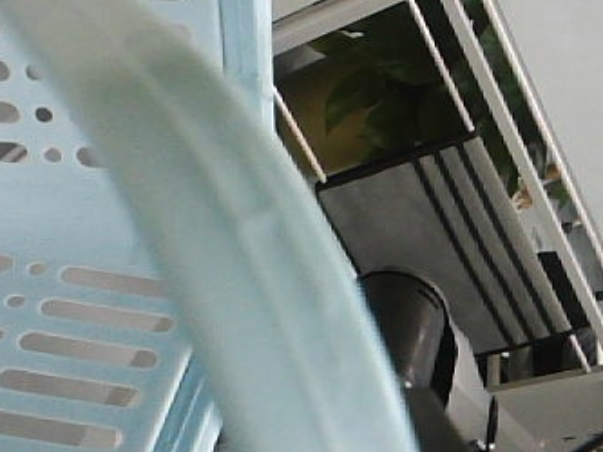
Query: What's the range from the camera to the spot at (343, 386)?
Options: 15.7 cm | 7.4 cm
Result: 7.4 cm
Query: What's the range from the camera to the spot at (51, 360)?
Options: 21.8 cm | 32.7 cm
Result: 32.7 cm
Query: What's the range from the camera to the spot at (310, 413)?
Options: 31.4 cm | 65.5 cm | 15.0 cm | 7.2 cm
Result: 7.2 cm
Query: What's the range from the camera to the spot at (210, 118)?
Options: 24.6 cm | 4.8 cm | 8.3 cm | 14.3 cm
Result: 8.3 cm
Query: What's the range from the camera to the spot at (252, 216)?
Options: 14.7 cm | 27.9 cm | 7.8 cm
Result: 7.8 cm
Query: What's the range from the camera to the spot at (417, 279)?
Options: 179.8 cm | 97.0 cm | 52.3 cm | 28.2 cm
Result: 52.3 cm
